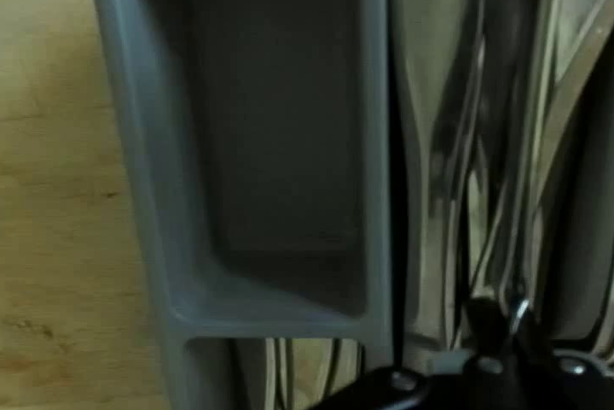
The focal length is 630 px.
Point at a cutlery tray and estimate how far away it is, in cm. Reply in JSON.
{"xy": [378, 178], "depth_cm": 17.4}
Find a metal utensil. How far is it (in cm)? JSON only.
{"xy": [519, 184], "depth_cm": 17.8}
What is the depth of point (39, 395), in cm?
26.0
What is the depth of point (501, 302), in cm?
16.8
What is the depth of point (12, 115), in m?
0.21
